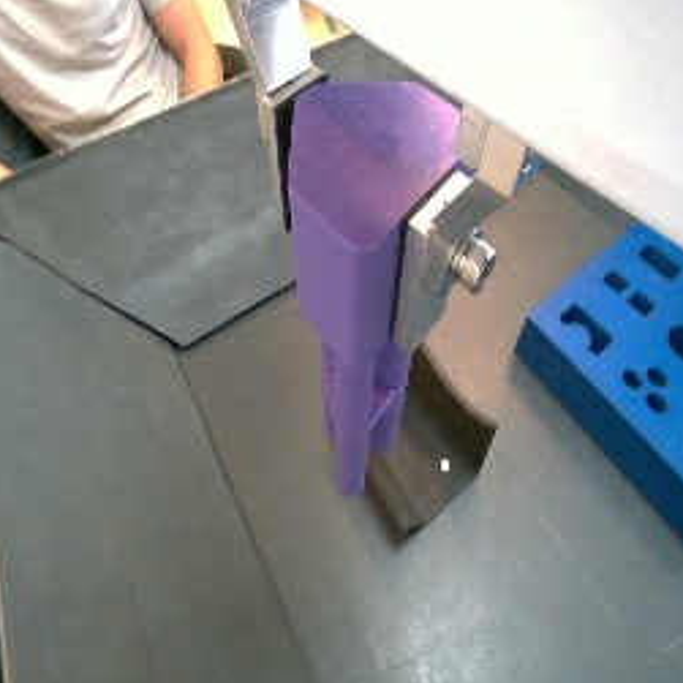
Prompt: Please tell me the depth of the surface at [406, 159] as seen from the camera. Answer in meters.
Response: 0.120

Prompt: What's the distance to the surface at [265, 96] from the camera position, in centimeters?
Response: 13.1

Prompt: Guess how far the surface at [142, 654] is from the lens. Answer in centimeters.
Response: 28.2

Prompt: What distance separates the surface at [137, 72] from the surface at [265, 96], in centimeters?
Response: 87.1

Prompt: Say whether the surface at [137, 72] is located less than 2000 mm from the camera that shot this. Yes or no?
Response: Yes

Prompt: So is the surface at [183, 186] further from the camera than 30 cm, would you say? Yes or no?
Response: Yes

